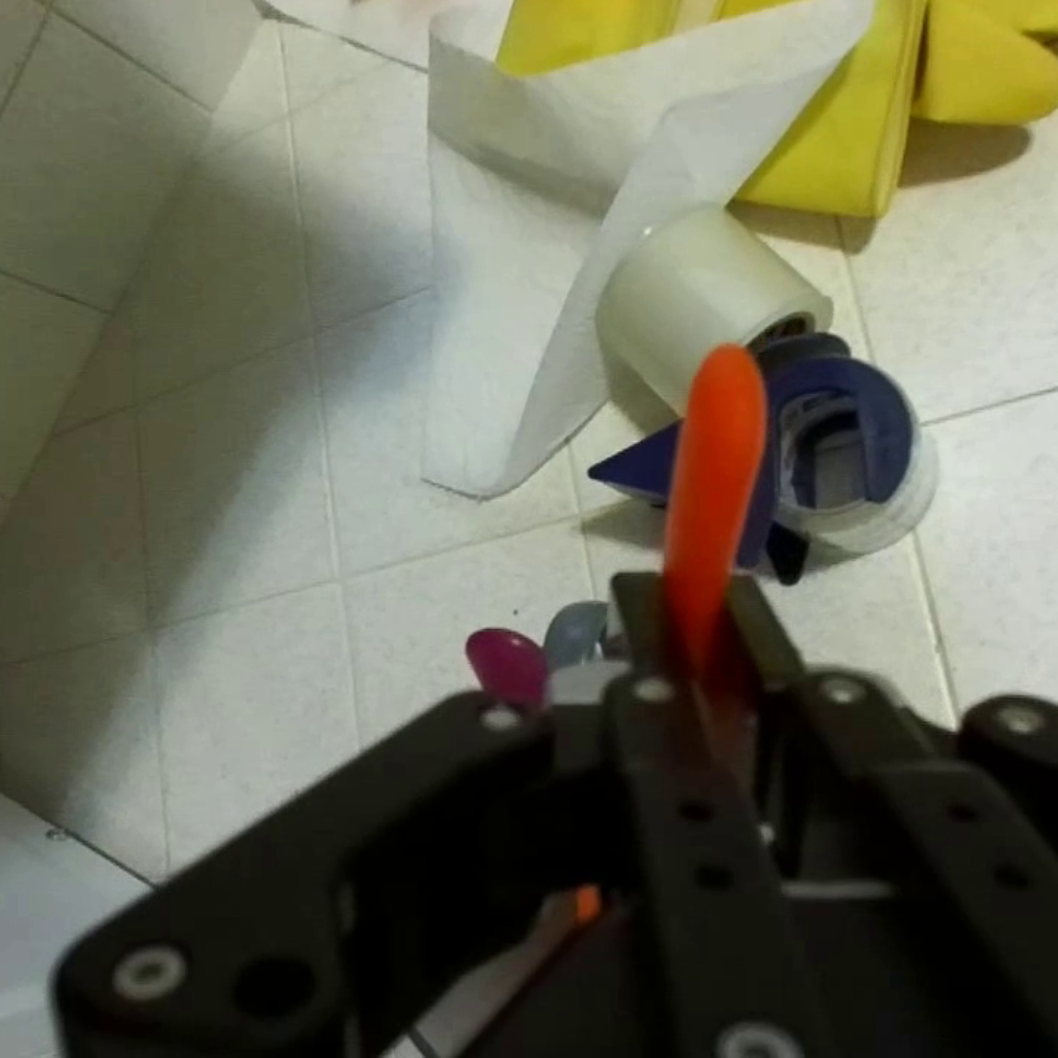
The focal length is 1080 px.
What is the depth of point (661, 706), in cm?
12.5
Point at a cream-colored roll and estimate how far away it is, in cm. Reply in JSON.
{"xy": [701, 291], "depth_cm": 32.5}
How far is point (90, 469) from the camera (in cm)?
52.5
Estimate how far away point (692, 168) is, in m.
0.321
